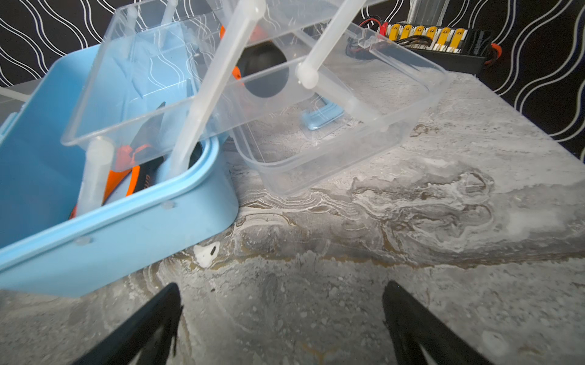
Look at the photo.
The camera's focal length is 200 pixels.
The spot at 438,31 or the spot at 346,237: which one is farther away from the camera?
spot at 438,31
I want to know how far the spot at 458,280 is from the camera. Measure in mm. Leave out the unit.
122
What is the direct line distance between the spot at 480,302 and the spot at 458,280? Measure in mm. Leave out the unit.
12
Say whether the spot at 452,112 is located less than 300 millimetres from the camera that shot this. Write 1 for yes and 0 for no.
1
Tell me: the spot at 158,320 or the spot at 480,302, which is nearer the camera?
spot at 158,320
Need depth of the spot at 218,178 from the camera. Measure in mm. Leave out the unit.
134
